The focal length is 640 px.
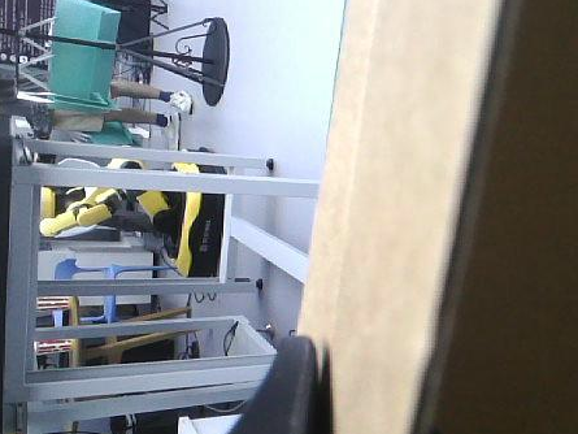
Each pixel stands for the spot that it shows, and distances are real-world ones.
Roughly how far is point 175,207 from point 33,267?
1764mm

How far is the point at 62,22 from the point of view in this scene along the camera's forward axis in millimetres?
3416

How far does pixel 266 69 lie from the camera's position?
267.3 centimetres

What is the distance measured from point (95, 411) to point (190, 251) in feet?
4.706

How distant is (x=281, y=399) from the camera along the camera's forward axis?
92mm

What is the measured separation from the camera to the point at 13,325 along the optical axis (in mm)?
1595

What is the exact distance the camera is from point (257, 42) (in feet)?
9.143

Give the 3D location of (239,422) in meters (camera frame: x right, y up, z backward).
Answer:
(-0.007, -0.028, -0.087)

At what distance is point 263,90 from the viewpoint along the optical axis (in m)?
2.705

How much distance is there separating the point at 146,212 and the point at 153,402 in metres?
1.575

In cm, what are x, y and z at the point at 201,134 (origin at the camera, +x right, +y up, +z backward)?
(-45.5, 43.4, -340.1)

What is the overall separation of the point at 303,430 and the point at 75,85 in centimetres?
360.3

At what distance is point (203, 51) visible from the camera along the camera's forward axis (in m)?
3.429

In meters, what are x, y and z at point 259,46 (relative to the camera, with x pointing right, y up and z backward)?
(-0.127, 0.735, -2.770)

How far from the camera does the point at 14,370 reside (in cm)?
162.9

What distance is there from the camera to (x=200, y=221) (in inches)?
126.80
